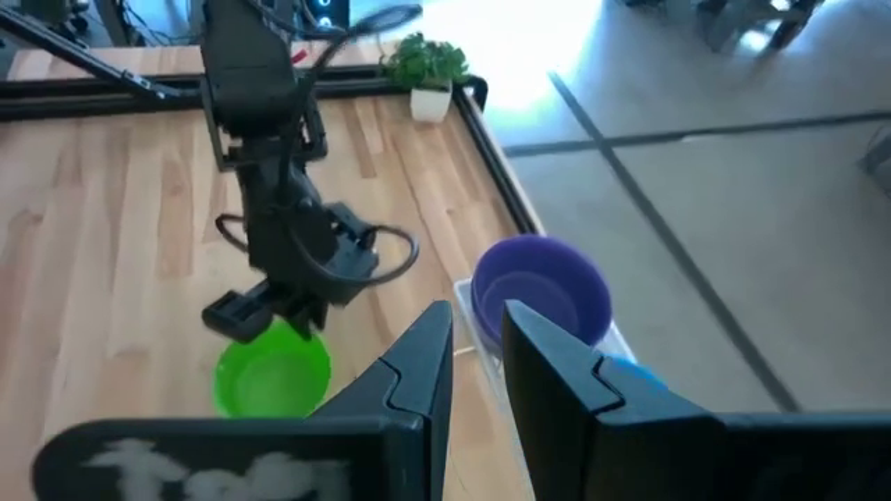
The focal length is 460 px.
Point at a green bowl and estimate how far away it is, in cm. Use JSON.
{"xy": [273, 370], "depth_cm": 50.8}
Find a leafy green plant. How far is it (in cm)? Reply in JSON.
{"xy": [425, 64], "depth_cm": 70.8}
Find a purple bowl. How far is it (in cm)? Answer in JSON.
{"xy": [533, 270], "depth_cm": 43.3}
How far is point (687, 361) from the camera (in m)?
1.564
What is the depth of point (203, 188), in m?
0.649
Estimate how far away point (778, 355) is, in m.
1.635
